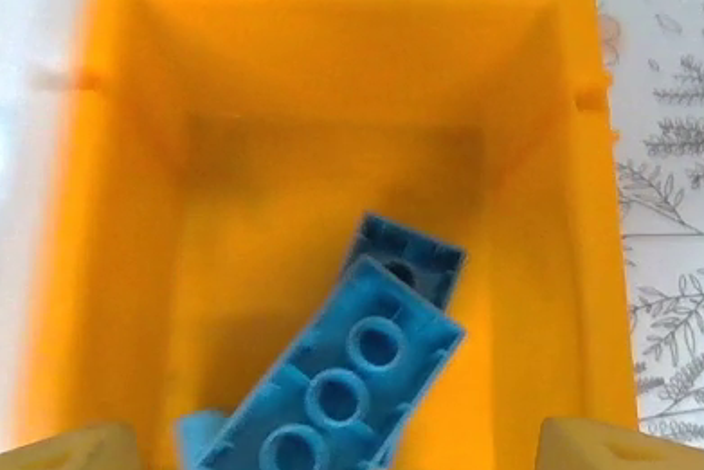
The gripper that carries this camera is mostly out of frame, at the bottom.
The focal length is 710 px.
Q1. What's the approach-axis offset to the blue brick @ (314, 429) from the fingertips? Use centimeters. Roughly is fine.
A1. About 5 centimeters.

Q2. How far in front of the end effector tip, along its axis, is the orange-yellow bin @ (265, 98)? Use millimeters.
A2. About 138 millimeters.

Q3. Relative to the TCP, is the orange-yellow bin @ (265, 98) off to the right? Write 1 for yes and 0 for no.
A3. 0

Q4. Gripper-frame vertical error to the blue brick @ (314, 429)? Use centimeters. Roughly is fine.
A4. 4 centimeters down.

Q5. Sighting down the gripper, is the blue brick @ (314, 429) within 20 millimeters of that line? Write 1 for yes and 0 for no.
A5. 0

